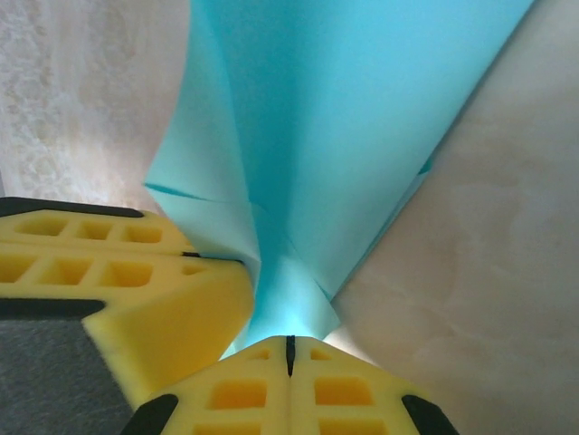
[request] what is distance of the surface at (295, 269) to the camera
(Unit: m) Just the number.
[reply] 0.100
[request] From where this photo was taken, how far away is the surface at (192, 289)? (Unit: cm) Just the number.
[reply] 7.8
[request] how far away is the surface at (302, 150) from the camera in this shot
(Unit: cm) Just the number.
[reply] 9.0
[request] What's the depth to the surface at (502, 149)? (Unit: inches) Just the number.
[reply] 2.5
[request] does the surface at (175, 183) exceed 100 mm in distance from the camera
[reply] No
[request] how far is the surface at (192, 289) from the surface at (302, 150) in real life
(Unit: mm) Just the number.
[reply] 43
